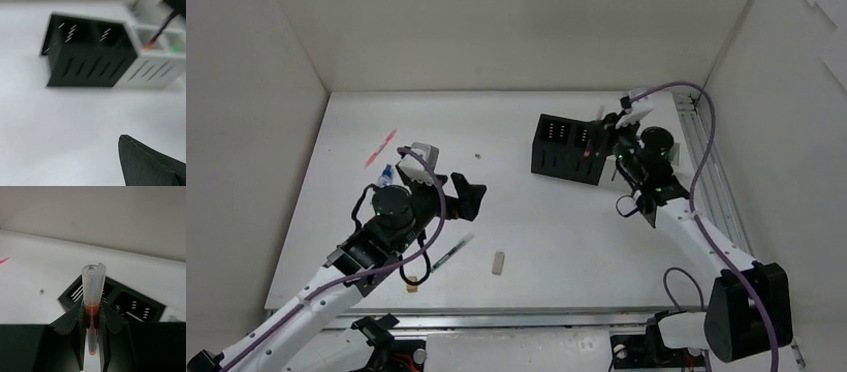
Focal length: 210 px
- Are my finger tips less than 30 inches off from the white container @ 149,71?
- Yes.
